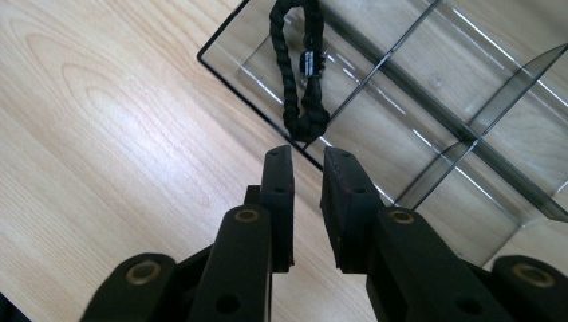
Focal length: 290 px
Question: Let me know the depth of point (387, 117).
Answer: It's 6.5 inches away.

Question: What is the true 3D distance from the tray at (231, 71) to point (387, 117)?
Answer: Close to 3.7 inches.

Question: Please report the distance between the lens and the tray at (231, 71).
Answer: Its depth is about 6.7 inches.

